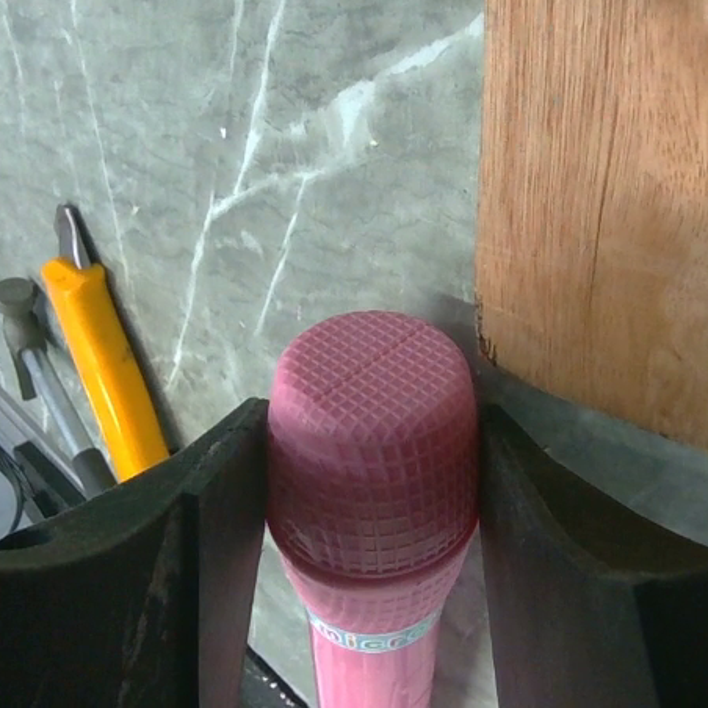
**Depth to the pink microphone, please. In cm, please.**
12.0

